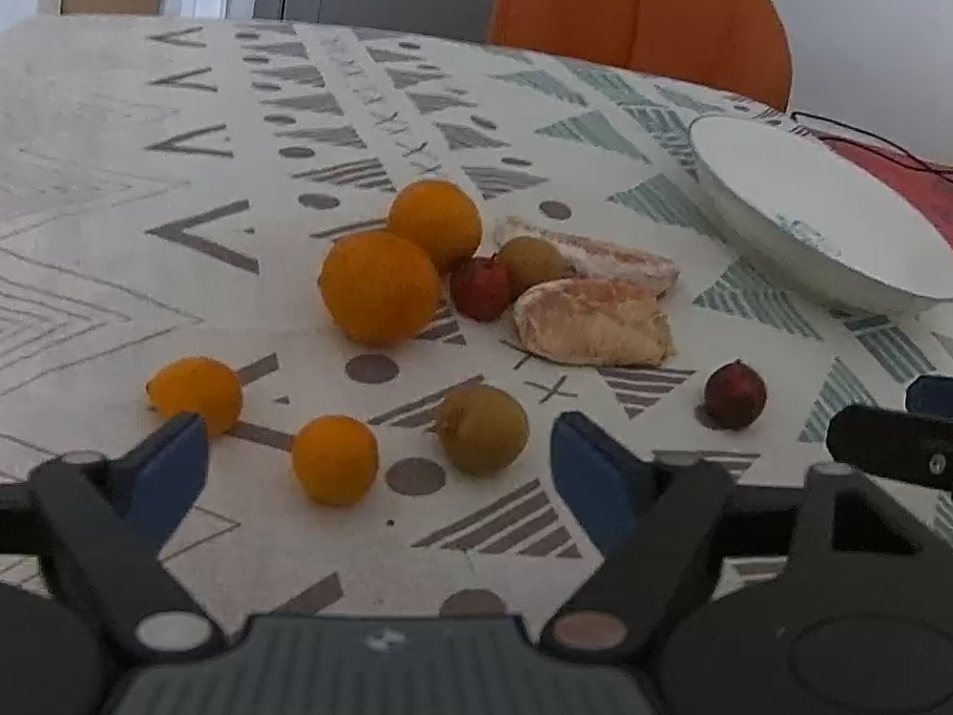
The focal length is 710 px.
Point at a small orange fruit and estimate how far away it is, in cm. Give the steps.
Pixel: (335, 460)
Edge pixels: (334, 415), (334, 505)
Span in the image = 505 - 415 = 90 px
Real span ≈ 2.5 cm
Distance = focal length * real span / span in the image = 710 * 2.5 / 90 = 19.7 cm
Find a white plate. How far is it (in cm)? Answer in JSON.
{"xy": [839, 232], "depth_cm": 40.4}
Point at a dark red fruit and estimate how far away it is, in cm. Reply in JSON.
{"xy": [733, 395], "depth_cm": 23.8}
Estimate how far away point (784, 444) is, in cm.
24.0
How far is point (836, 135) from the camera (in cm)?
66.8
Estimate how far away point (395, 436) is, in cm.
21.5
